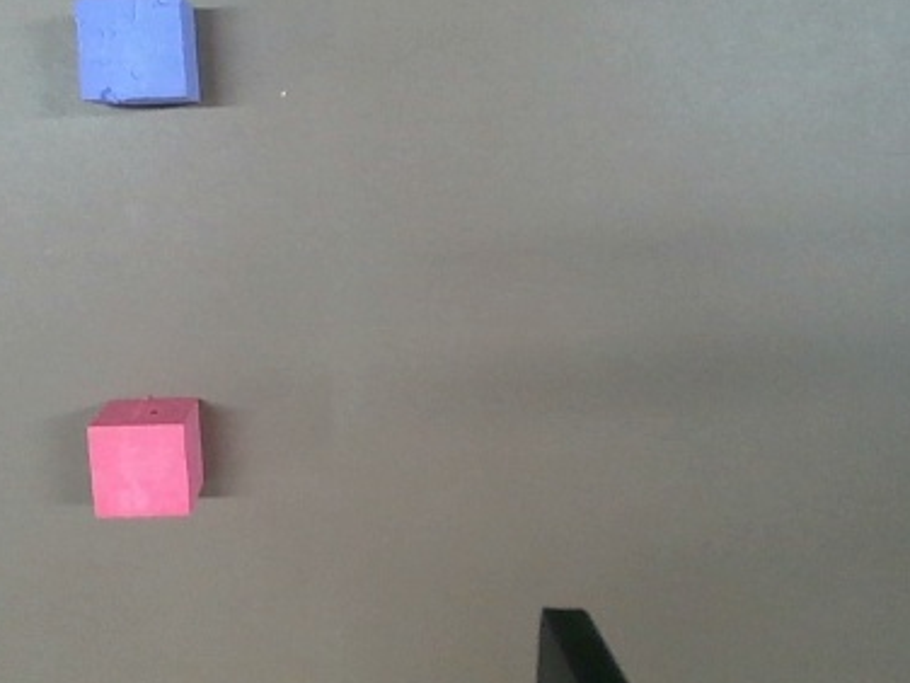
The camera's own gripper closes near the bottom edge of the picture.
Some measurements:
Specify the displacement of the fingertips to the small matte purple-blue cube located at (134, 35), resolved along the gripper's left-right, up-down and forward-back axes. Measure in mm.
left: 97, up: 182 and forward: 383
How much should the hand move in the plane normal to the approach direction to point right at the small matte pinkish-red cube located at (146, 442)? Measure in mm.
left: 97 and down: 56
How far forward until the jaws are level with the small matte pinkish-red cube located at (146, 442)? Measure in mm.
404
